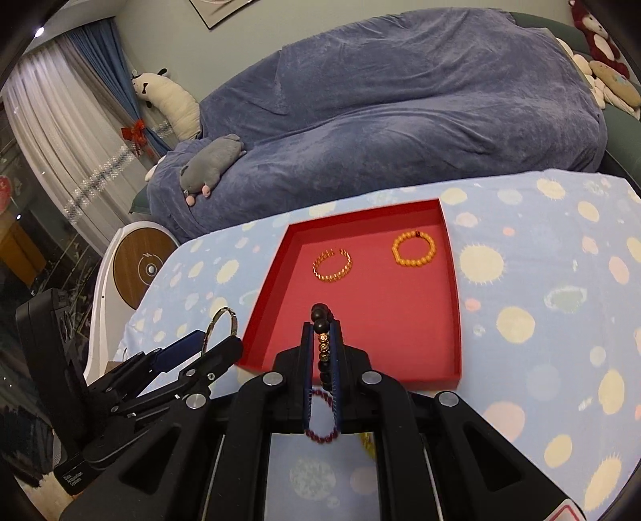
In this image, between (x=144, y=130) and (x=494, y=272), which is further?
(x=144, y=130)

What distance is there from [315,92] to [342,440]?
1.329 metres

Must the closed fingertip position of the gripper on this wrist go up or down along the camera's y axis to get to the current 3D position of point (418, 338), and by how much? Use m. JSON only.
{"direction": "down", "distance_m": 0.039}

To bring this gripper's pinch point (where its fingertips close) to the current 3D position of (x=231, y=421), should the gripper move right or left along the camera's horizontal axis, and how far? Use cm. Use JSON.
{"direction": "left", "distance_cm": 2.7}

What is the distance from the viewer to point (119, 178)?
3.782 ft

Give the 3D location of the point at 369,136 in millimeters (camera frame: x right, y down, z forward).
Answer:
(168, -470, 775)

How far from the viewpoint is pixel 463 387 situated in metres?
0.193

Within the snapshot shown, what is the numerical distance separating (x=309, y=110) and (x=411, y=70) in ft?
1.801

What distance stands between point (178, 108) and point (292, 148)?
1.183 meters

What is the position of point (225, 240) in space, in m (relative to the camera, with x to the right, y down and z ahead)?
(-0.243, -0.073, 0.589)

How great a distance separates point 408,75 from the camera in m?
0.814

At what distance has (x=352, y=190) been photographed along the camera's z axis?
86.7 centimetres

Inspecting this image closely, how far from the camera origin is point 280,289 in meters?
0.368

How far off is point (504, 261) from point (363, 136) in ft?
2.349

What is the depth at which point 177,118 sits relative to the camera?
1.366 meters

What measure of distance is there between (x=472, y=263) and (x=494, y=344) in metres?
0.113

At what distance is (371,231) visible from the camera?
37.7cm

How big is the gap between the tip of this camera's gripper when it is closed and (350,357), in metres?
0.036

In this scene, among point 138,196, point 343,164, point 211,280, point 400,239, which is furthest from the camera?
point 138,196

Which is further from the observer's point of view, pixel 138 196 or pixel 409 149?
pixel 138 196

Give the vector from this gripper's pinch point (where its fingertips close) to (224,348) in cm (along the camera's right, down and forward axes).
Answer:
(-6.8, 1.8, 2.7)

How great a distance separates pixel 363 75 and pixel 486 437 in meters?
1.288

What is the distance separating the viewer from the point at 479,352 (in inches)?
8.13

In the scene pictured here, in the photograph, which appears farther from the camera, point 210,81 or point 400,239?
point 210,81

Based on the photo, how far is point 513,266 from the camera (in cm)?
24.2

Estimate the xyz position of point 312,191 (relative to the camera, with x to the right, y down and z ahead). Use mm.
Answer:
(-37, -295, 905)

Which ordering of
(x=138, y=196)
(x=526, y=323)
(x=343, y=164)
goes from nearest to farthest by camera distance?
(x=526, y=323), (x=343, y=164), (x=138, y=196)
